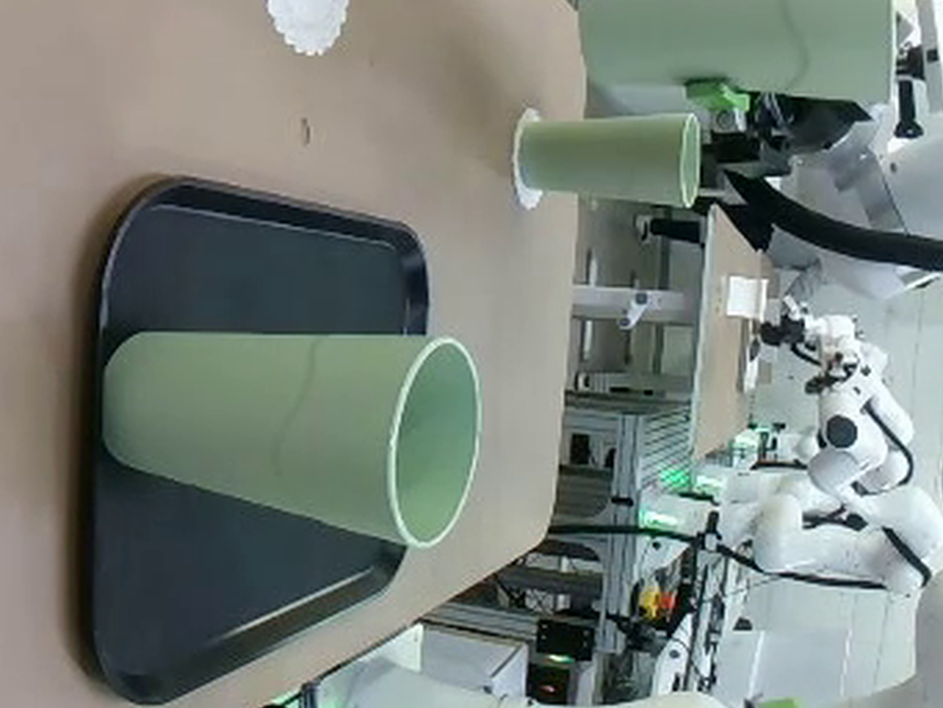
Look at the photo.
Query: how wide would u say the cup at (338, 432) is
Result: approx. 71mm
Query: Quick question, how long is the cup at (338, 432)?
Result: approx. 170mm
